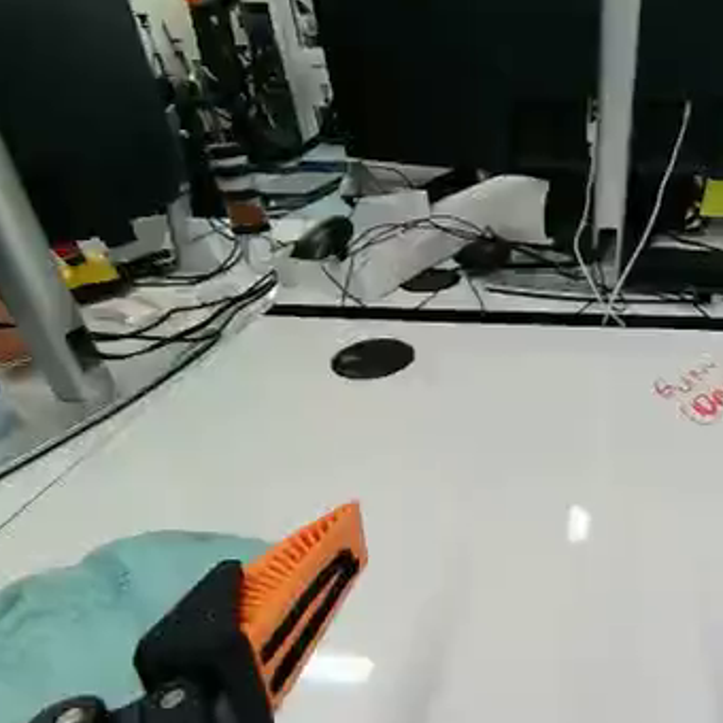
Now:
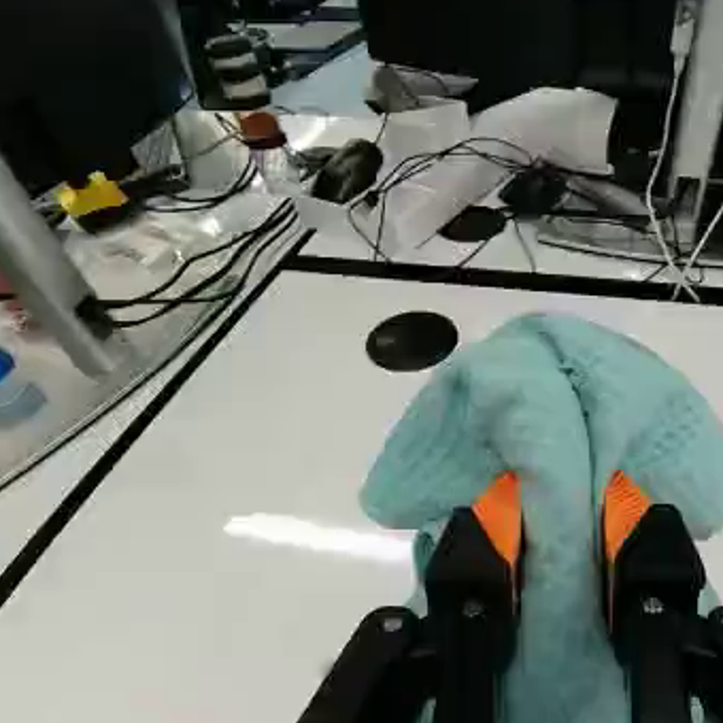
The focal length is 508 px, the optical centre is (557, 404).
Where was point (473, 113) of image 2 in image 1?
[432, 201]
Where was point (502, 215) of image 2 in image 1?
[457, 273]
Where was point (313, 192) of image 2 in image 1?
[292, 254]
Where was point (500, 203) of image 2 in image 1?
[455, 264]
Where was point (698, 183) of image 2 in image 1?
[616, 234]
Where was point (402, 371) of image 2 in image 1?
[363, 379]
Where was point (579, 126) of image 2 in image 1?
[519, 204]
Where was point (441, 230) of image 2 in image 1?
[403, 285]
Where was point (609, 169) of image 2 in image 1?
[548, 240]
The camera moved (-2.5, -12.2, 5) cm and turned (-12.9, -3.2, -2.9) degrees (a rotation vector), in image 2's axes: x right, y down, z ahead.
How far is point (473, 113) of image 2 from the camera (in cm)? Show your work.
In image 1: (432, 201)
Lens distortion: small
With the camera's turn undone = (432, 201) rotated by (12.9, 3.2, 2.9) degrees = (462, 50)
Disparity in y = 50 - 113 = -63 px
Pixels from centre = 50 - 404 = -354 px
Depth = (focal length * move down - pixels from centre * move ahead) / disparity = (508 * (-12.2) - (-354) * 5) / (-63) = (-6197.6 - (-1770)) / (-63) = -4427.6 / (-63) = 70.3 cm
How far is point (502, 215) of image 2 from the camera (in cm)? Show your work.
In image 1: (457, 273)
Lens distortion: small
With the camera's turn undone = (457, 273) rotated by (12.9, 3.2, 2.9) degrees = (489, 138)
Disparity in y = 138 - 215 = -77 px
Pixels from centre = 138 - 404 = -266 px
Depth = (focal length * move down - pixels from centre * move ahead) / disparity = (508 * (-12.2) - (-266) * 5) / (-77) = (-6197.6 - (-1330)) / (-77) = -4867.6 / (-77) = 63.2 cm
